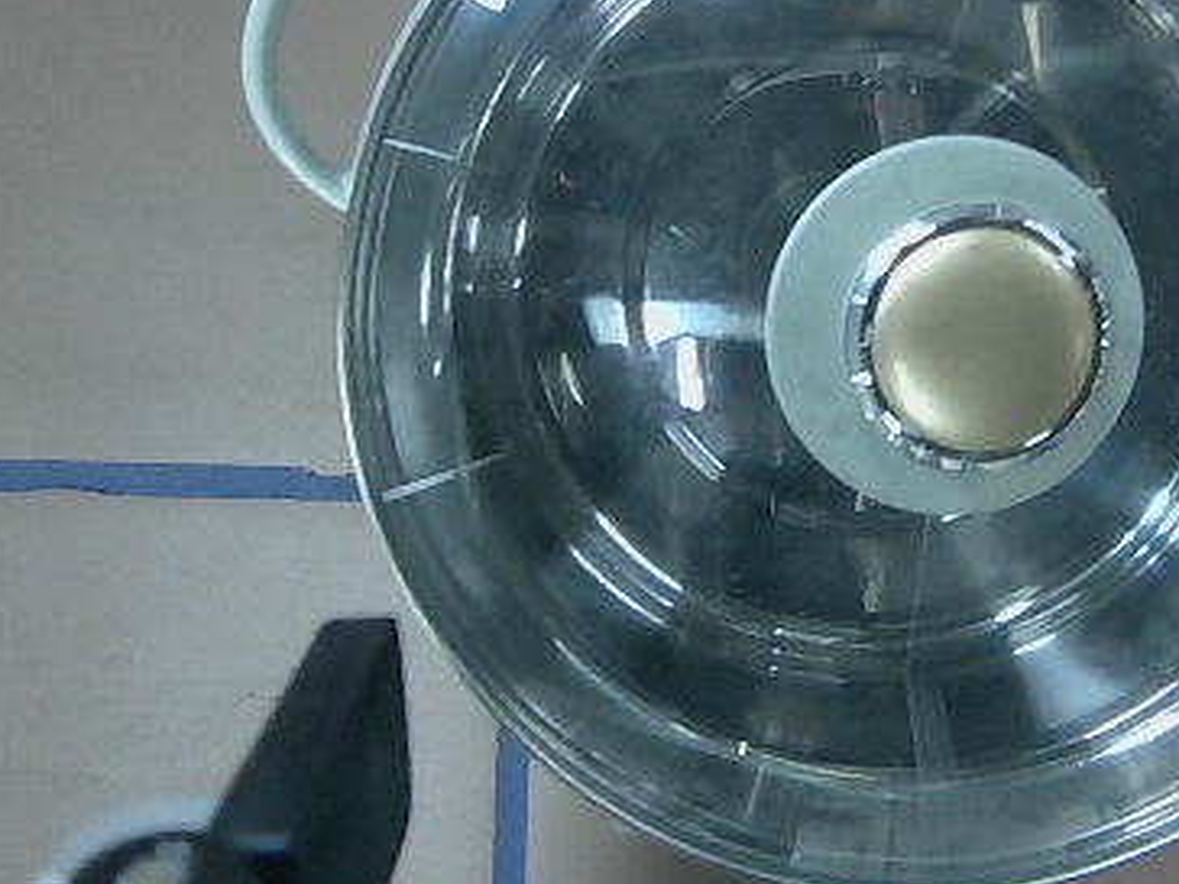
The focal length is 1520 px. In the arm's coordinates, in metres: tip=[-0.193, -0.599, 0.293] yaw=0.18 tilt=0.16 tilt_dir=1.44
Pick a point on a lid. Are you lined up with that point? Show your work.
Lid: at (934, 267)
Spot straight below the gripper: (741, 374)
Gap right in the picture ≈ 0.025 m
Gap up in the picture ≈ 0.038 m
Picture right, in the arm's axes = (cos(yaw), sin(yaw)) = (cos(0.18), sin(0.18)) = (0.984, 0.179)
Picture up, in the arm's axes = (-sin(yaw), cos(yaw)) = (-0.179, 0.984)
Move = gap right · picture right + gap up · picture up = 0.025 · (0.984, 0.179) + 0.038 · (-0.179, 0.984) = (0.018, 0.042) m
New position = tip + move = (-0.193, -0.599) + (0.018, 0.042) = (-0.175, -0.557) m
Length of the move = √(0.018² + 0.042²) = 0.046 m
Lined up (within 0.02 m)? 0.046 ≥ 0.02, so no
